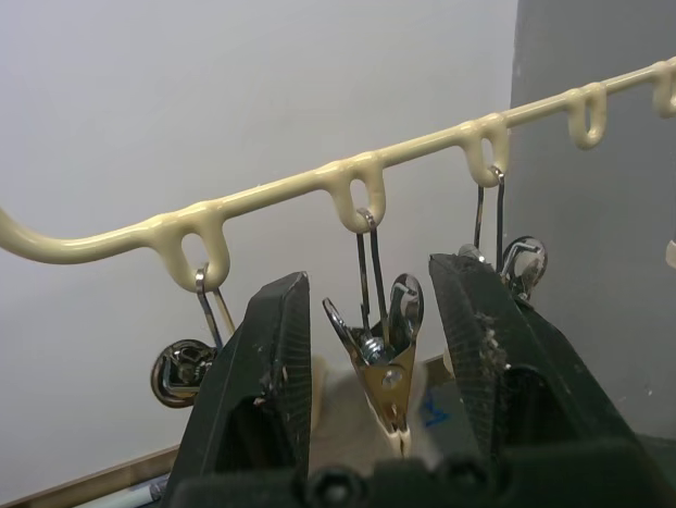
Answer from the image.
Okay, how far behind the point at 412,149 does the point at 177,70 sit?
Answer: Subtracting the depth of the point at 412,149 from that of the point at 177,70 gives 39.5 cm.
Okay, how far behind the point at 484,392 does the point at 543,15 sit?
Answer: Subtracting the depth of the point at 484,392 from that of the point at 543,15 gives 56.3 cm.
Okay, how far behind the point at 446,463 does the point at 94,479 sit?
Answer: Subtracting the depth of the point at 446,463 from that of the point at 94,479 gives 72.5 cm.
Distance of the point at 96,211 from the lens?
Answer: Measured from the camera, the point at 96,211 is 56.9 cm away.
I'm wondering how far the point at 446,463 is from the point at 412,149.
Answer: A string stretched from the point at 412,149 to the point at 446,463 would measure 10.1 cm.
